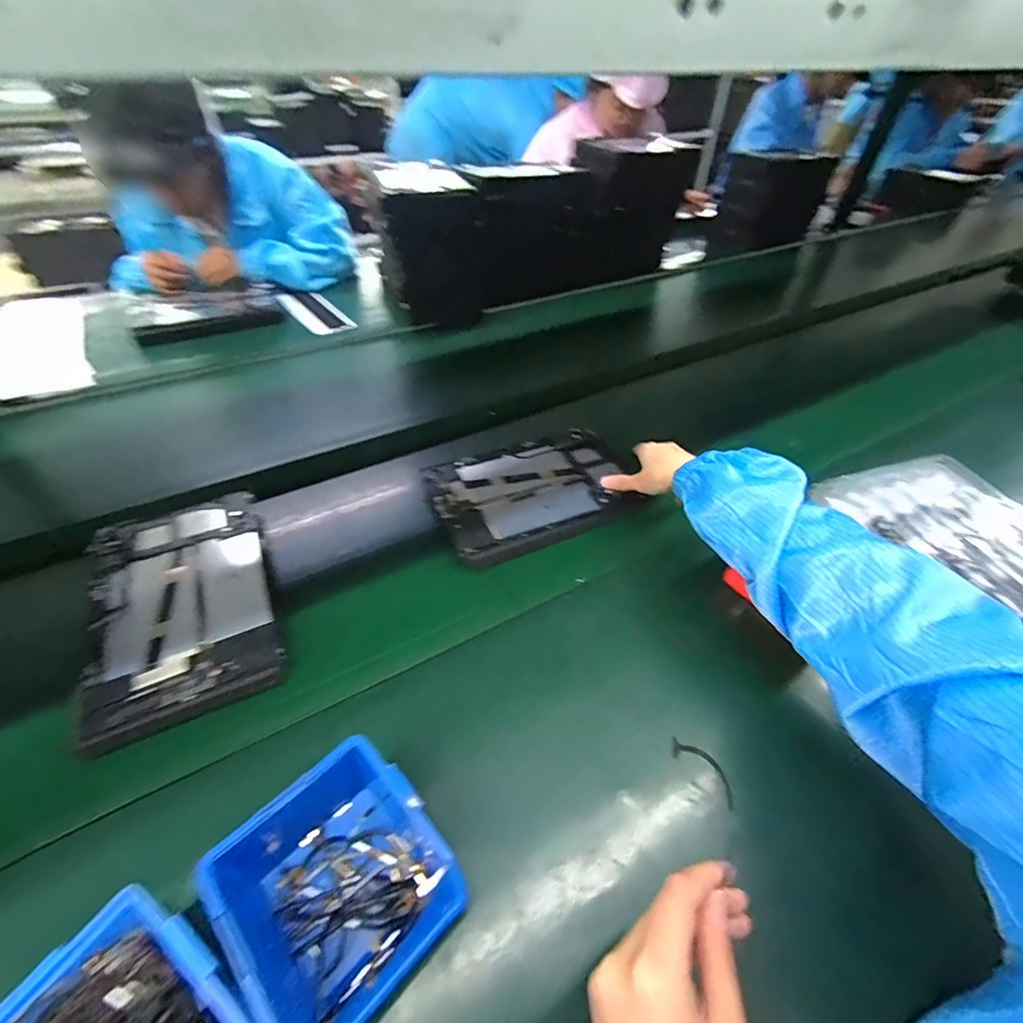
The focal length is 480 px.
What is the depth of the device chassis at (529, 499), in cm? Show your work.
Opposite edges: (436, 522), (622, 458)
Physical size ~ 24.3 cm
Size in the image = sqrt((622 - 436)**2 + (522 - 458)**2) = 197 px
Distance from the camera = focal length * physical size / size in the image = 480 * 24.3 / 197 = 59.2 cm
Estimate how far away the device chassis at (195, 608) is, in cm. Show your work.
Opposite edges: (253, 497), (87, 754)
Physical size ~ 30.5 cm
Size in the image = sqrt((253 - 87)**2 + (754 - 497)**2) = 306 px
Distance from the camera = focal length * physical size / size in the image = 480 * 30.5 / 306 = 47.8 cm
